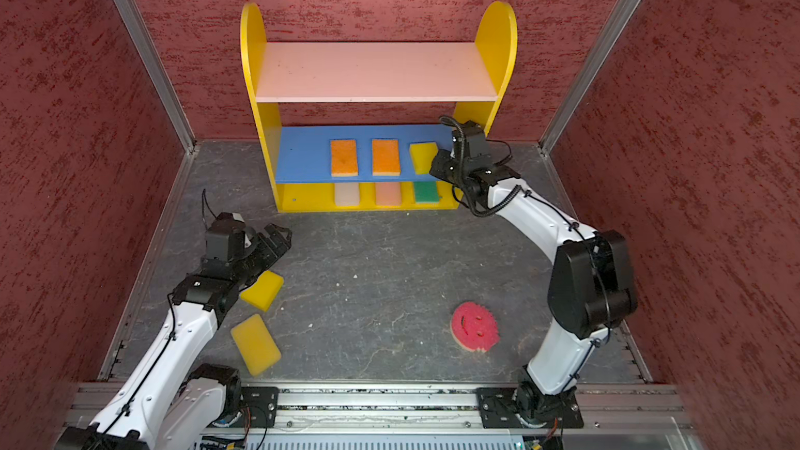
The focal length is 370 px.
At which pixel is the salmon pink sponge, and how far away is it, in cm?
(388, 192), 107.0 cm
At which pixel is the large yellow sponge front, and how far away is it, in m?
(259, 348), 0.810 m
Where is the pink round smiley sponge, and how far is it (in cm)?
(473, 326), 82.9 cm
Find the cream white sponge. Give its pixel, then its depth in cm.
(347, 192), 106.0 cm
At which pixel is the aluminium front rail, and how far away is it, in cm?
(416, 409), 76.2 cm
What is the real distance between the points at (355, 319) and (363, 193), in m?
0.350
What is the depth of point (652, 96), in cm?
84.5
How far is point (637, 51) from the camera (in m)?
0.895
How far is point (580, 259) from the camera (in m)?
0.486
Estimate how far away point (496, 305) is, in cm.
89.4
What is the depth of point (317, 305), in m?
0.893
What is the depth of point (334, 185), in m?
1.076
